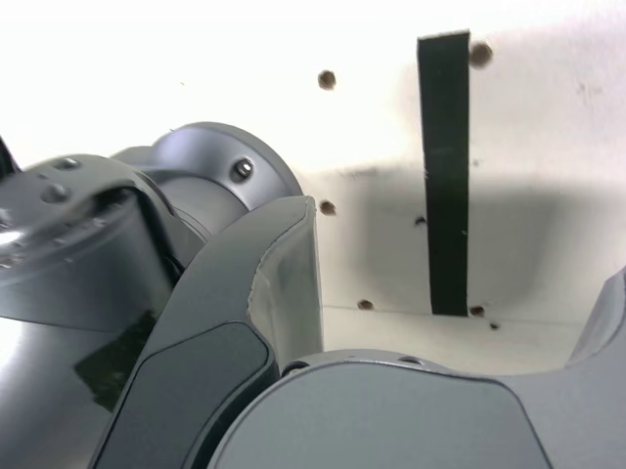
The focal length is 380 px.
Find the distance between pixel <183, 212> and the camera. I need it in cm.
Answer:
17.2 cm
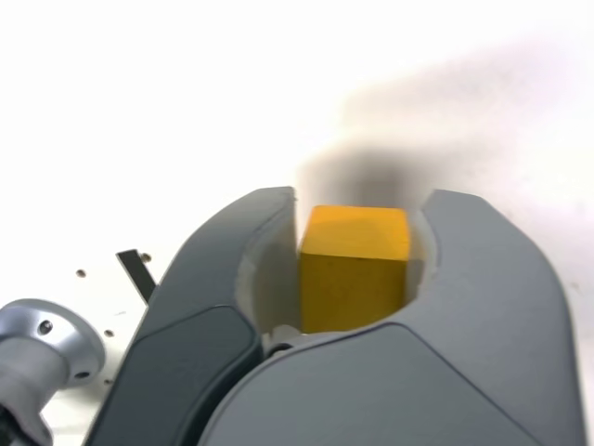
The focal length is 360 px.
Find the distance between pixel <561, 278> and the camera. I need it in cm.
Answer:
26.3 cm
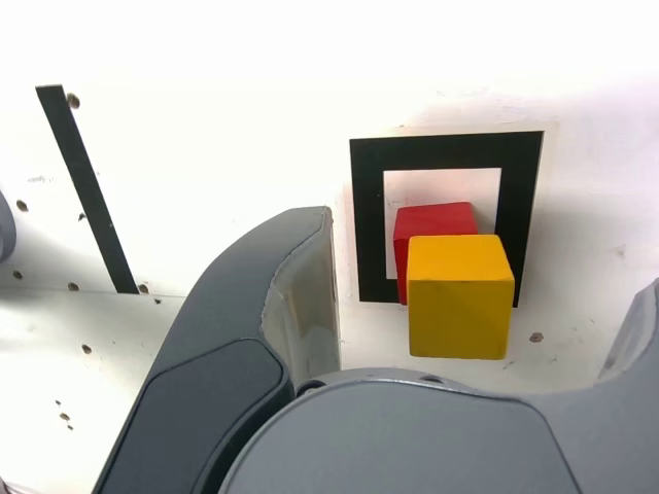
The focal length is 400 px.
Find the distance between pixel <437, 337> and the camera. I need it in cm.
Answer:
17.1 cm
